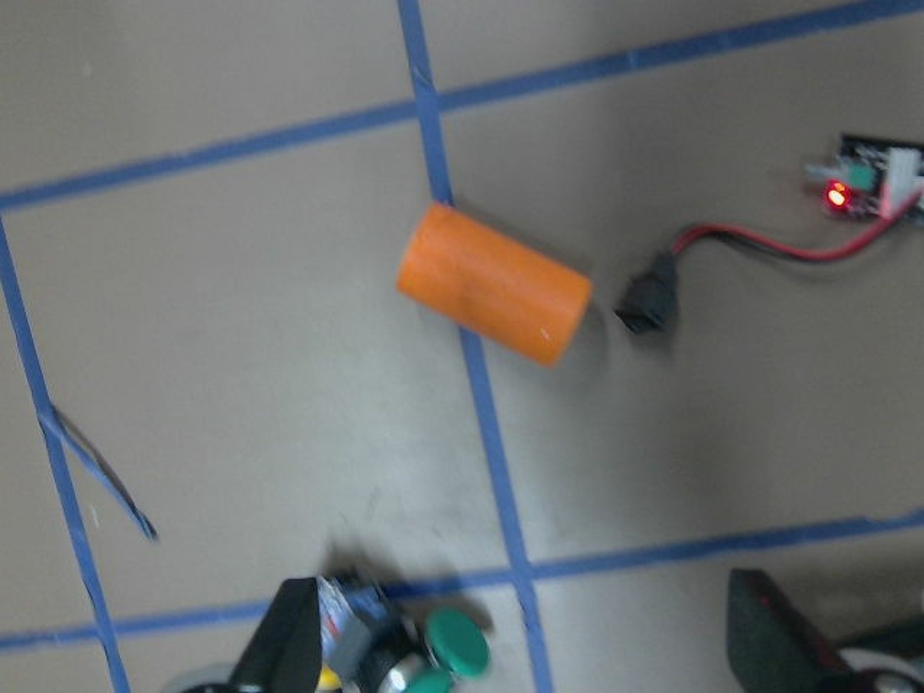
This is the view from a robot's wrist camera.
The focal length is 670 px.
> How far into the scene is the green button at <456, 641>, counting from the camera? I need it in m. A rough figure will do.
~0.34 meters
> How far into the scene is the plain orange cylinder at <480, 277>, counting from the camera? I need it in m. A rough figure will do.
~0.30 meters
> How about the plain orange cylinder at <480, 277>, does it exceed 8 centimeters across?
no
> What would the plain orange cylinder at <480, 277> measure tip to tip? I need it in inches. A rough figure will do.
~3 inches
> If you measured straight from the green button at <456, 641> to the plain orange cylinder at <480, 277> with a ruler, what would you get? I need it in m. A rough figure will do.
~0.18 meters
